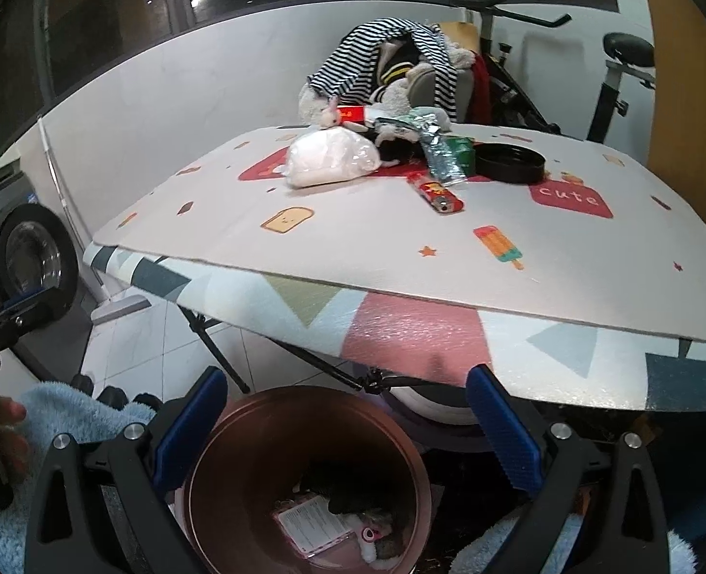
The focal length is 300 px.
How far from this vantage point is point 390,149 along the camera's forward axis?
311 millimetres

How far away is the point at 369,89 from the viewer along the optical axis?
0.822 metres

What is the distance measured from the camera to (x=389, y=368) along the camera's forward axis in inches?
5.96

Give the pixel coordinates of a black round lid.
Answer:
(509, 162)

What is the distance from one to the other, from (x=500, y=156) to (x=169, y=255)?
38.4cm

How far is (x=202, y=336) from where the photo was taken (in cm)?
54.6

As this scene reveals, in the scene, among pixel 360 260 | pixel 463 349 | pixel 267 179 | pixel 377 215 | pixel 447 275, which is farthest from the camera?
pixel 267 179

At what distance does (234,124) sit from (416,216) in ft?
3.669

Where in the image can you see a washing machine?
(18, 262)

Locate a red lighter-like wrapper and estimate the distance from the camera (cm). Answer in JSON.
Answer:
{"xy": [437, 196], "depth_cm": 24.3}

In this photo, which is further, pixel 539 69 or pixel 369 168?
pixel 539 69

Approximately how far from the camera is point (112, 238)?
0.358 m

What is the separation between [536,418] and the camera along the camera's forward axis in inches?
2.87

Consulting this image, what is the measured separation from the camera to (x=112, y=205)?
947mm

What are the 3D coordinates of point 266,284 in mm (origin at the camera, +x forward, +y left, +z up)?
(205, 61, 2)

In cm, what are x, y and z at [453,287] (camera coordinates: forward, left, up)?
(17.2, -6.0, 0.0)

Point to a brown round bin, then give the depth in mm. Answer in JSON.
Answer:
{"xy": [298, 489], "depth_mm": 391}

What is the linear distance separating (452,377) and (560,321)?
72 mm

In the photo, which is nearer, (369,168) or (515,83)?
(369,168)

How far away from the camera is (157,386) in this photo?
733mm

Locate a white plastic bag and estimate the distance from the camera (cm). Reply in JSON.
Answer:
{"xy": [330, 157], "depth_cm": 29.3}

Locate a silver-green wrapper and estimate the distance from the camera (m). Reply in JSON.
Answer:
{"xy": [441, 151], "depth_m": 0.288}

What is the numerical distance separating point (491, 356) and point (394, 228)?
0.128 metres
